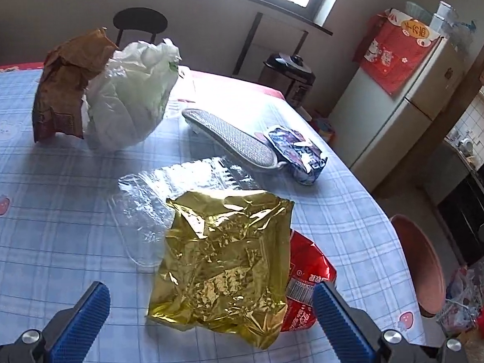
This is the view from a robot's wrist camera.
Question: If the brown packet at column 75, row 62 and the gold foil wrapper swapped places, would the brown packet at column 75, row 62 end up farther right in the picture?
Answer: yes

Question: If the robot clears objects from right to left in the image, which does it pick first, the gold foil wrapper or the brown packet at column 75, row 62?
Answer: the gold foil wrapper

